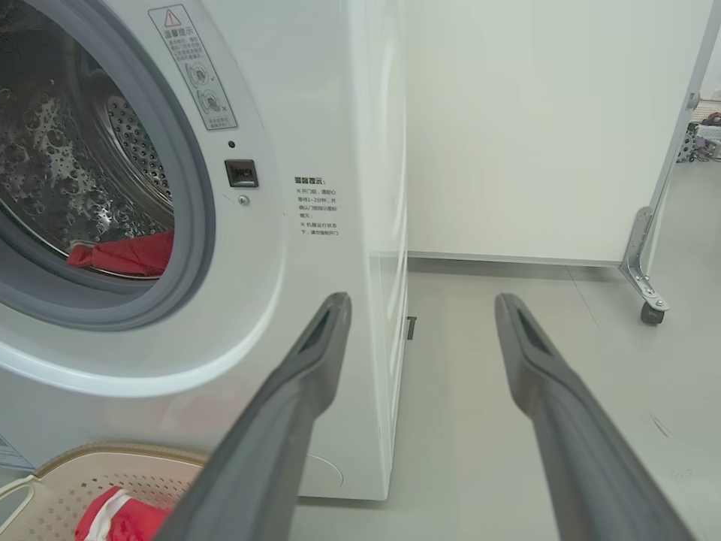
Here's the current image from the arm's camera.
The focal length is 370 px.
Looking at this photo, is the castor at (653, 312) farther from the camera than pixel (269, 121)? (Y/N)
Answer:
Y
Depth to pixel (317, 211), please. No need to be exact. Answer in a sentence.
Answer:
Looking through the camera, pixel (317, 211) is about 271 mm away.
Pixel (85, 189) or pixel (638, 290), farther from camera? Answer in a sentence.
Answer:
Out of pixel (85, 189) and pixel (638, 290), the one further from the camera is pixel (638, 290).
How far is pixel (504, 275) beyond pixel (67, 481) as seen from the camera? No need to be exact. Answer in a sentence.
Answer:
The depth of pixel (504, 275) minus the depth of pixel (67, 481) comes out to 510 mm.
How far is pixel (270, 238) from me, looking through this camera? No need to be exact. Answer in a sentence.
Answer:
Measured from the camera, pixel (270, 238) is 307 mm away.
